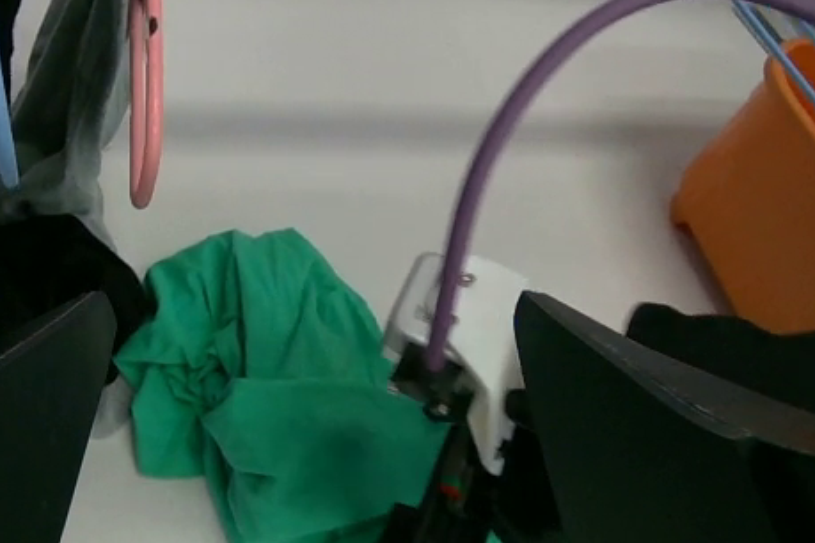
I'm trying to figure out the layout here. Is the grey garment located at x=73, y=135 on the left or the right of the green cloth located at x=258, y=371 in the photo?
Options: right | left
left
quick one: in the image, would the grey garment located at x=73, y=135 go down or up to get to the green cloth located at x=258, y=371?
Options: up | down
down
